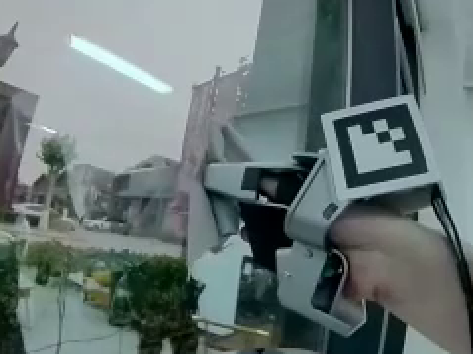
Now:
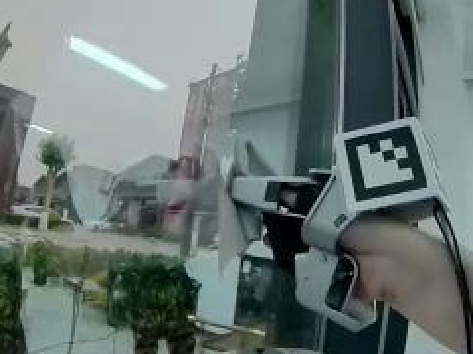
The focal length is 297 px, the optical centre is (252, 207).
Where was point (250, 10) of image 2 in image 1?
[259, 17]
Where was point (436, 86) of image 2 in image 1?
[437, 94]
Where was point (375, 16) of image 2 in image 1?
[379, 22]
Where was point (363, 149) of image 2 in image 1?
moved
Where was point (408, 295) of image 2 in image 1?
[403, 294]
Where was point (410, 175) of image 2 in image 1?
moved
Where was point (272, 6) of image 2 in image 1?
[279, 14]
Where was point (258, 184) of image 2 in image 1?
moved
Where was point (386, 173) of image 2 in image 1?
moved
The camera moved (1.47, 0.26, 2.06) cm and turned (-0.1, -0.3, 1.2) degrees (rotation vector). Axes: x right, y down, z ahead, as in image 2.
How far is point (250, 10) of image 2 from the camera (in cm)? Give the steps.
In image 1: (259, 17)
Lens distortion: too large to triangulate
Depth ≈ 63.0 cm
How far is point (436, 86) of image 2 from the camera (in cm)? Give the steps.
In image 1: (437, 94)
Lens distortion: too large to triangulate
Depth ≈ 138.4 cm
